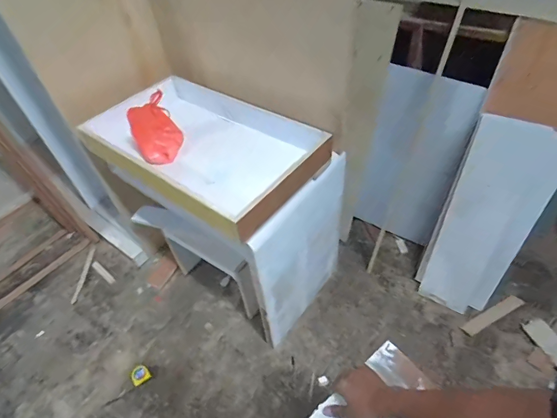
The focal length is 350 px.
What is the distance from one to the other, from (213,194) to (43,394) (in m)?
1.071

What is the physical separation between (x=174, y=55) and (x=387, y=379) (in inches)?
53.82

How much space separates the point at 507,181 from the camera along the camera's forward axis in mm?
1405

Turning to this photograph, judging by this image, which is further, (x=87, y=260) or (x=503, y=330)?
(x=87, y=260)

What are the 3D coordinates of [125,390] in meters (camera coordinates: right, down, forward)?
(-0.602, 0.716, 1.401)

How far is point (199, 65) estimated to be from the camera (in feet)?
4.684

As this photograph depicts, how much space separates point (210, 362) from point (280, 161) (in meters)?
0.889

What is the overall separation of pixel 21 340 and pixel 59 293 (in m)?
0.234

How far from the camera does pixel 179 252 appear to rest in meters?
1.687

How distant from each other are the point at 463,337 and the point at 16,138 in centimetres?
213.7

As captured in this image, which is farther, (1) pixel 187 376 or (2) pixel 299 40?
(1) pixel 187 376

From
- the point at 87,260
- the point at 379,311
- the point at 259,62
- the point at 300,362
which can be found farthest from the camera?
the point at 87,260

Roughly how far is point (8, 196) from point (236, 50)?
182.6 centimetres

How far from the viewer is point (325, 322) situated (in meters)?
1.526

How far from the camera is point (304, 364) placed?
142.2cm

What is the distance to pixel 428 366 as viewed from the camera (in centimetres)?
143.9

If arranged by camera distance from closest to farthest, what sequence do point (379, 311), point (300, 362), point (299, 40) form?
point (299, 40), point (300, 362), point (379, 311)

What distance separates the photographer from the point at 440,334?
1484mm

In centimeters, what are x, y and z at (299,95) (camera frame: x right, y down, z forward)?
(7.7, -42.2, 131.6)

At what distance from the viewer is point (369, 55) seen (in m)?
1.349

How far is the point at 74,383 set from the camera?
1450mm

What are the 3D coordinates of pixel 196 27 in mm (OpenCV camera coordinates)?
(-301, -666, 1305)

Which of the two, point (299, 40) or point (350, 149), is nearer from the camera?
point (299, 40)
